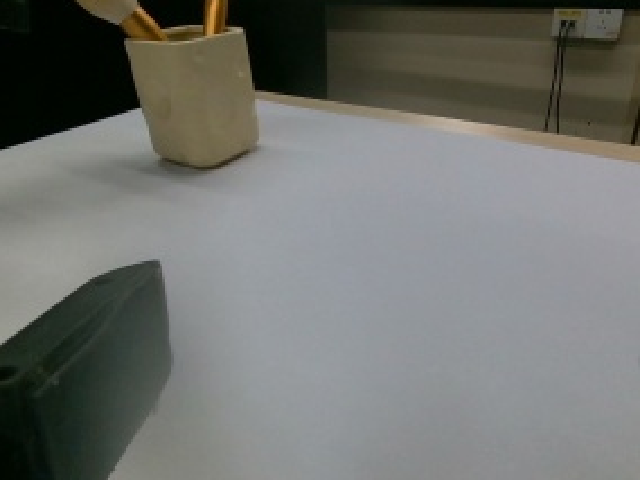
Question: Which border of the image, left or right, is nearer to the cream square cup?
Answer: left

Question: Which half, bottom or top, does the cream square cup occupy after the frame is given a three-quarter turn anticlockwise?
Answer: top

